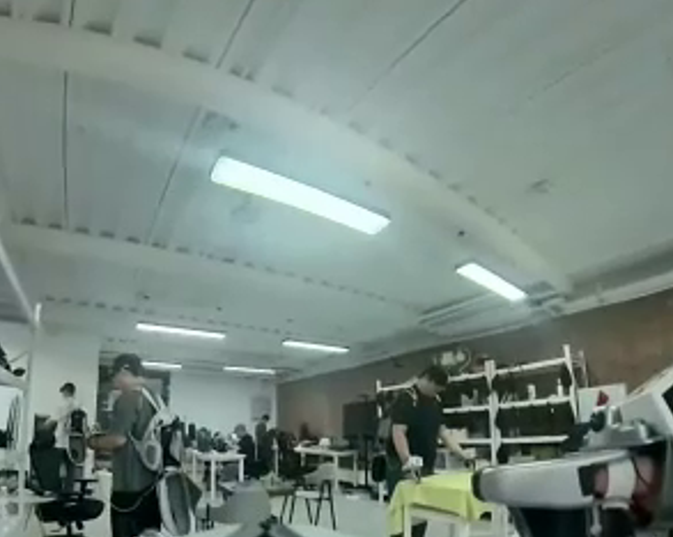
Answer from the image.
farther from viewpoint the surface at (334,226) vs the surface at (327,49): The surface at (334,226).
the surface at (180,258) observed depth: 11 feet.
point-to-point distance the surface at (237,457)–the surface at (141,251): 11 feet.
straight-line distance the surface at (180,258) to the surface at (478,368): 13 feet.
depth at the surface at (421,276): 14 feet.
the surface at (237,457) depth from viewpoint: 14 feet.
true distance the surface at (421,276) to the surface at (334,226): 5 feet.
the surface at (141,251) depth from viewpoint: 10 feet.
